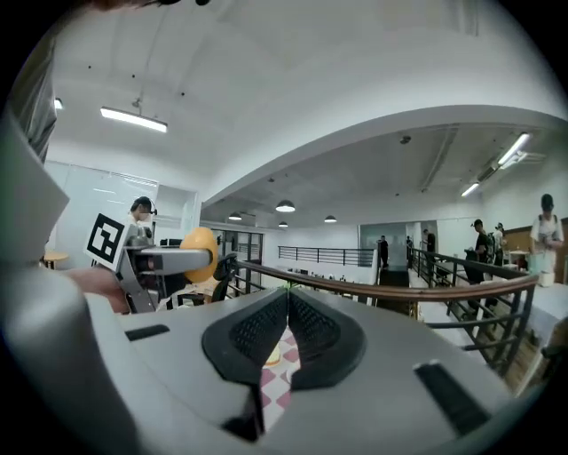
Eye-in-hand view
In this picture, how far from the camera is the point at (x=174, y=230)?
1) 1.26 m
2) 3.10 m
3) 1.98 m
2) 3.10 m

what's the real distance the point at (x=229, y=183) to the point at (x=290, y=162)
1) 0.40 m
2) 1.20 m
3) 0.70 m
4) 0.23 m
2) 1.20 m

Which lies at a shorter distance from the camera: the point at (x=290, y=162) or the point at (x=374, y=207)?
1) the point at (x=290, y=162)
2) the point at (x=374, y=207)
1) the point at (x=290, y=162)

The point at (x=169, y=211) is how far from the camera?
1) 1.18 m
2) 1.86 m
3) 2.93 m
3) 2.93 m

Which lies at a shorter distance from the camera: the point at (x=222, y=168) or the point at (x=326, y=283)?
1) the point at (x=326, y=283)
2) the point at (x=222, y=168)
1) the point at (x=326, y=283)

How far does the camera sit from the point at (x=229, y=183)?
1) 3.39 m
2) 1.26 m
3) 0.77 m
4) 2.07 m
4) 2.07 m

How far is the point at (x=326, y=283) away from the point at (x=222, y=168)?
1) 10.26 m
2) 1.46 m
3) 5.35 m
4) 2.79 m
4) 2.79 m

